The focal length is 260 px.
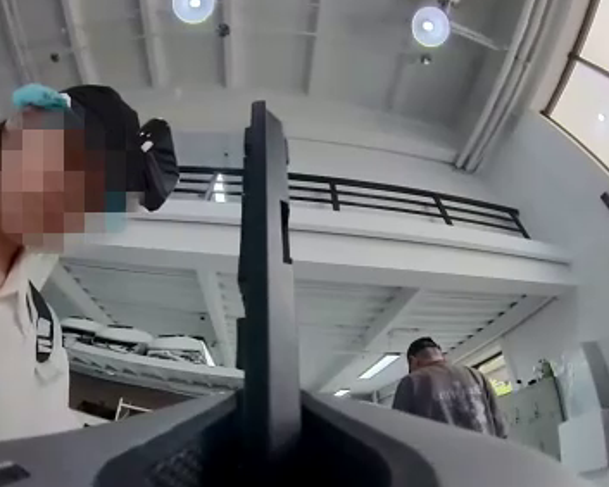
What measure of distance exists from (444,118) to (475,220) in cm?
258.7

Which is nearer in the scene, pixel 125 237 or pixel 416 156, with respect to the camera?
pixel 125 237

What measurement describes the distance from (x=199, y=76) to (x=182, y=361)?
5.019 metres

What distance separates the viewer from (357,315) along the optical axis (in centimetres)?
309.5

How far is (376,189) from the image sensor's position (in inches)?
119.27

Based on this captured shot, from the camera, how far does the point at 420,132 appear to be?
428.6 centimetres

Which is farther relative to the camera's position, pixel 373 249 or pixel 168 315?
pixel 168 315

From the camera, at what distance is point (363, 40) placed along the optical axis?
12.214 ft

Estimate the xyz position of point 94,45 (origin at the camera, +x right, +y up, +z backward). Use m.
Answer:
(-3.845, 3.939, -3.394)

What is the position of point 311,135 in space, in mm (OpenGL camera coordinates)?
(133, 1708, -4025)

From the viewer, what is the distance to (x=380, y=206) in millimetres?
2790

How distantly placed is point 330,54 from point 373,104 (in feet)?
3.846

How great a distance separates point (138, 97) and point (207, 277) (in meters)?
4.549

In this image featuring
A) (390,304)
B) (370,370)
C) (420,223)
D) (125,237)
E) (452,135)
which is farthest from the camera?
(452,135)

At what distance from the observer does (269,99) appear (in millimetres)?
4422

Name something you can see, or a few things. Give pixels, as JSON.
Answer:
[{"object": "keyboard", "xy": [266, 349]}]

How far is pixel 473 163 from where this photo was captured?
3.888 m

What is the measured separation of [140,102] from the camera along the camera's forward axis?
4.189 m
